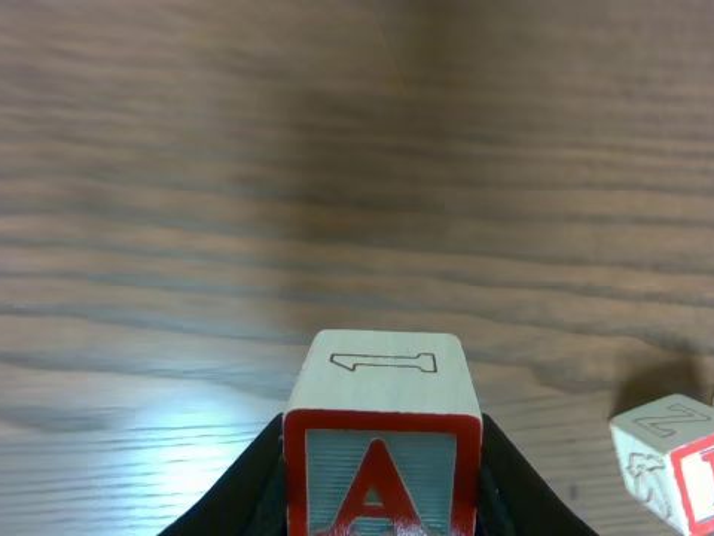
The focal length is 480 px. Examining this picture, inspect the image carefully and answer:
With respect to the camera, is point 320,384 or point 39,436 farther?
point 39,436

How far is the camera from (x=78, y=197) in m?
0.153

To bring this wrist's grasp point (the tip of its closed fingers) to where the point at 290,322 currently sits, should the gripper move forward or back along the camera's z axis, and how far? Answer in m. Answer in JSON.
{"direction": "forward", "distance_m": 0.066}

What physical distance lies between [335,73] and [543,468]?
6.14 inches

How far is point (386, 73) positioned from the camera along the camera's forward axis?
0.527 ft

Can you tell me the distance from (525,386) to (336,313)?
72mm

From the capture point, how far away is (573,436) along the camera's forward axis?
172mm

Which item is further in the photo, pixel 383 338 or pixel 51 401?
pixel 51 401

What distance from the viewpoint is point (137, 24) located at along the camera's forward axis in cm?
15.3

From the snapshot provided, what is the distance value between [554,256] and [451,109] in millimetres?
63

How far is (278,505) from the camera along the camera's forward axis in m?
0.072

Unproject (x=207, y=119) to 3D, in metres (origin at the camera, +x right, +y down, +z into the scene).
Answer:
(-0.048, -0.047, 0.156)

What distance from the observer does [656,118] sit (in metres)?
0.170

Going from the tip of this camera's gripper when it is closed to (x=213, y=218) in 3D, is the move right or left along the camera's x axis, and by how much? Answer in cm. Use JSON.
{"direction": "left", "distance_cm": 4.9}

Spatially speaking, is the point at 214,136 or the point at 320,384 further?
the point at 214,136

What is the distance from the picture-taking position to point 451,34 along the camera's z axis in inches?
6.39

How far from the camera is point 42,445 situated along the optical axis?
155mm

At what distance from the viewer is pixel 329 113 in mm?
159

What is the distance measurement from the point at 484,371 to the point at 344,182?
8.1 centimetres

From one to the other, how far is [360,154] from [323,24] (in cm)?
4.4

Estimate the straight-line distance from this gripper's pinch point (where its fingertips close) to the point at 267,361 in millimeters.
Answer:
73

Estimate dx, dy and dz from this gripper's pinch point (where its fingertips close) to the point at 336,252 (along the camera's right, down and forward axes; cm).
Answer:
(-1.0, -3.9, 6.6)

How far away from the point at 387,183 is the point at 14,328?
0.126 metres

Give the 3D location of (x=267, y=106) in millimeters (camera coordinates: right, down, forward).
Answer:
(-29, -52, 158)

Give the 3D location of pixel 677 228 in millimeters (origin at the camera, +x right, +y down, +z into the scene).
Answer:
(119, -15, 173)
